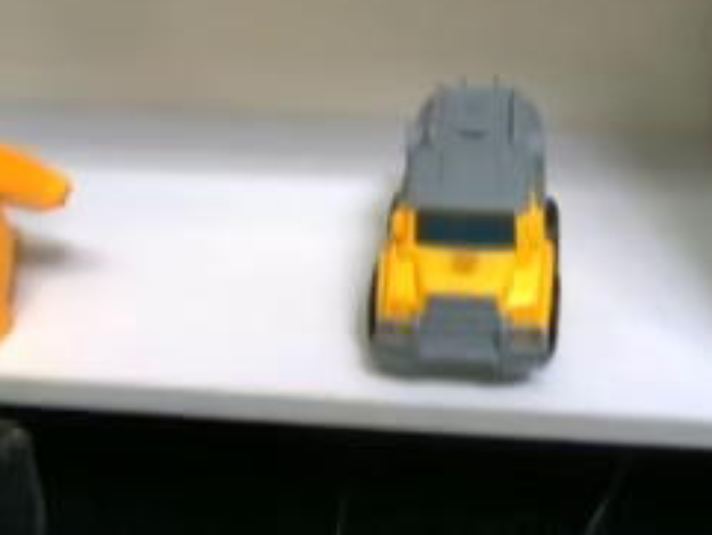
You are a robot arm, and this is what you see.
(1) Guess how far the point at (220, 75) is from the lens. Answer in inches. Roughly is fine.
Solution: ~19 in.
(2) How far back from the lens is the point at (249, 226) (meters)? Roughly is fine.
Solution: ~0.40 m.
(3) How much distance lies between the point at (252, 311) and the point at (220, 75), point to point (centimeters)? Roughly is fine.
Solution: ~17 cm.
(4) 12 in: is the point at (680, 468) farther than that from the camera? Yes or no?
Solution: Yes.
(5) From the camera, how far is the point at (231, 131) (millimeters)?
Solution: ~471 mm.
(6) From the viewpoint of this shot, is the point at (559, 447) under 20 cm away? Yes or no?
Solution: No.
